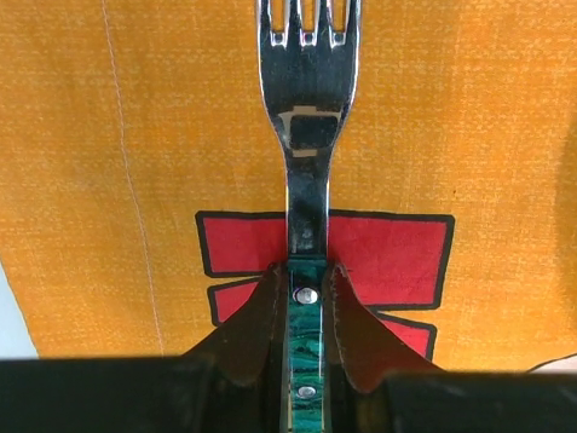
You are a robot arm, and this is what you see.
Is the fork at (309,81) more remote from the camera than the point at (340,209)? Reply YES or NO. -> NO.
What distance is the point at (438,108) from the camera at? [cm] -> 11.6 cm.
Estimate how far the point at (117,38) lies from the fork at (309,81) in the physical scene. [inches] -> 1.8 in.
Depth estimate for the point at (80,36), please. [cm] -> 11.3 cm.
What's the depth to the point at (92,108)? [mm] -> 122 mm.
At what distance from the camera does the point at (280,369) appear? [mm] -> 95 mm.
